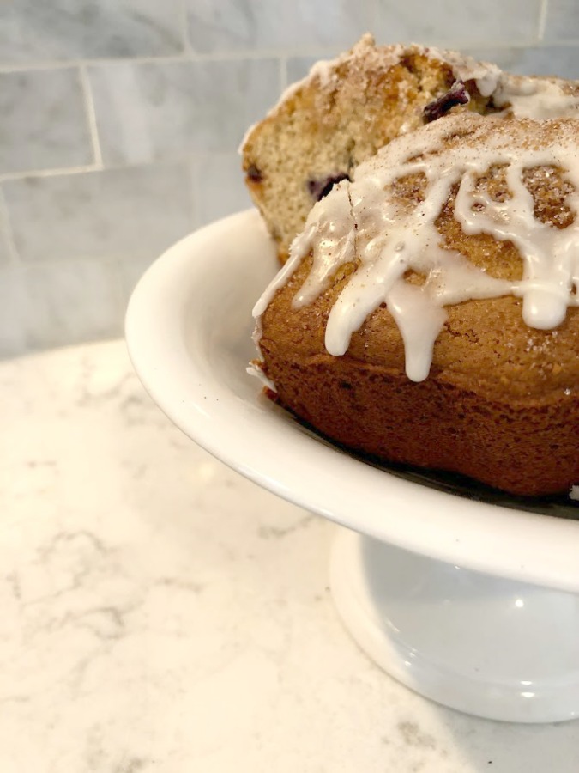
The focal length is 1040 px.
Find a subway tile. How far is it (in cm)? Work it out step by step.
Position in the image: (178, 106)
Opposite edges: (98, 118), (278, 90)
Apparent span = √((278 - 98)² + (118 - 90)²) = 182 px
Physical span ≈ 14.0 cm
Distance from the camera = focal length × physical span / apparent span = 1040 × 14.0 / 182 = 80.0 cm
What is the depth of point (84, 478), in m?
0.692
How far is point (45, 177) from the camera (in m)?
0.797
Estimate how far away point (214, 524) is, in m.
0.652
